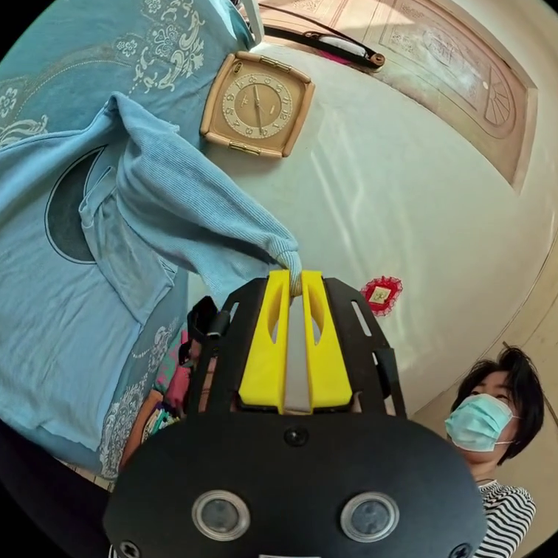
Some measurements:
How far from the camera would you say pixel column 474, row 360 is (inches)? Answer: Close to 84.6 inches.
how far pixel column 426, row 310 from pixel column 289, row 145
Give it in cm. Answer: It comes to 189.2 centimeters.
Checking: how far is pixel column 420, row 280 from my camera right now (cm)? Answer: 154.8 centimeters from the camera.
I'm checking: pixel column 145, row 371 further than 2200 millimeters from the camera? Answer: No
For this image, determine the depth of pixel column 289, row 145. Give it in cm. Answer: Its depth is about 107.9 centimeters.
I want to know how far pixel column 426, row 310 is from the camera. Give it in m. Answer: Roughly 1.706 meters from the viewpoint.
